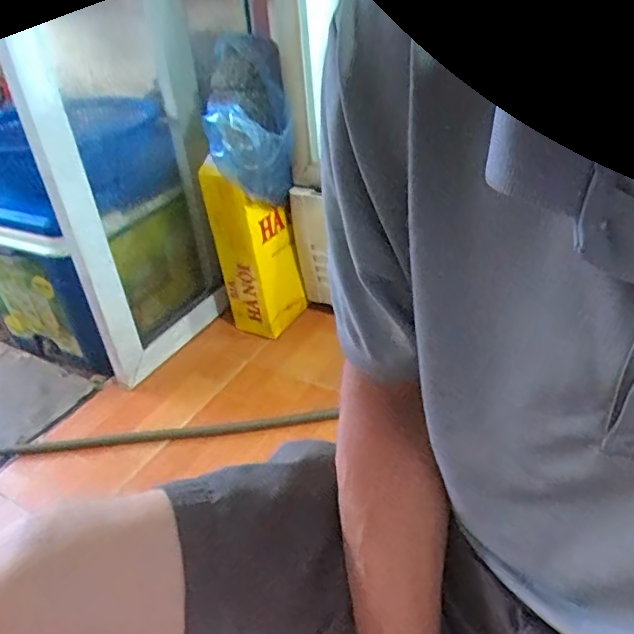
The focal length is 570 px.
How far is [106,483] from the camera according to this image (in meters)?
0.989

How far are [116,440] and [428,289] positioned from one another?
3.079 ft

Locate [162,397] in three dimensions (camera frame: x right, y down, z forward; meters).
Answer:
(-0.317, 0.165, 1.169)

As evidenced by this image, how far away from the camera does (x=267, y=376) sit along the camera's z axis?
1240 millimetres

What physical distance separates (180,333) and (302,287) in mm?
294

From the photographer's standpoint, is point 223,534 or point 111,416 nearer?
point 223,534

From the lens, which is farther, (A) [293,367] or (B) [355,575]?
(A) [293,367]

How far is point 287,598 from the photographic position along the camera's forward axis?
1.364ft

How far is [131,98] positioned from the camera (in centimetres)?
114.7

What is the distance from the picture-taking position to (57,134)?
0.898 meters

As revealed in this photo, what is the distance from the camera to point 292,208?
116.2cm

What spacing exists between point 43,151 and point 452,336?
0.791m

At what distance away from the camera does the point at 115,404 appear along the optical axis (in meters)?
1.150

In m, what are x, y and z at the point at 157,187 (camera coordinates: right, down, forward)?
(-0.341, -0.277, 1.219)

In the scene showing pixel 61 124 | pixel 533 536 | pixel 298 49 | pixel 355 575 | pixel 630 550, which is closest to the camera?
pixel 630 550

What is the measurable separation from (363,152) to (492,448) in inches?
6.77

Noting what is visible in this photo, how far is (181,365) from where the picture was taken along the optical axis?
4.115 ft

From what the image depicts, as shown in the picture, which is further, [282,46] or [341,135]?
[282,46]

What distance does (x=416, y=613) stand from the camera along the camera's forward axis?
1.222 feet

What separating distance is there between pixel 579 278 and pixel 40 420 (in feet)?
3.816

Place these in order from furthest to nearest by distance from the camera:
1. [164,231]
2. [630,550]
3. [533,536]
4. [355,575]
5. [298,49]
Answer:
[164,231] > [298,49] > [355,575] > [533,536] > [630,550]

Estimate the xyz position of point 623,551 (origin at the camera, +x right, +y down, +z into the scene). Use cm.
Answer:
(15.0, 11.5, 27.9)

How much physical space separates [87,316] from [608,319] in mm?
1122
